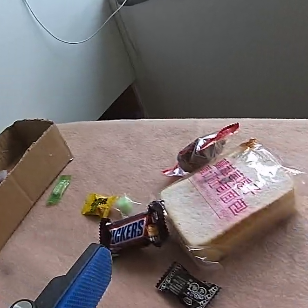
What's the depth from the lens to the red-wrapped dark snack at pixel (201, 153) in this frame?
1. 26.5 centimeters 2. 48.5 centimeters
1
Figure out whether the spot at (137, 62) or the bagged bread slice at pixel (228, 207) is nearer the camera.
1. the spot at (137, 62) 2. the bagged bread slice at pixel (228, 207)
2
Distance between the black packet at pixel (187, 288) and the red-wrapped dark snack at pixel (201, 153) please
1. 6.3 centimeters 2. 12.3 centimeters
2
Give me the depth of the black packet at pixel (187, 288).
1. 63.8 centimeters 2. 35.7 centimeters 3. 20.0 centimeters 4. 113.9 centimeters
3
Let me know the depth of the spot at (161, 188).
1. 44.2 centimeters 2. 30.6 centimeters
2
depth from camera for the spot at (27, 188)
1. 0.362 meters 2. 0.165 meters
1
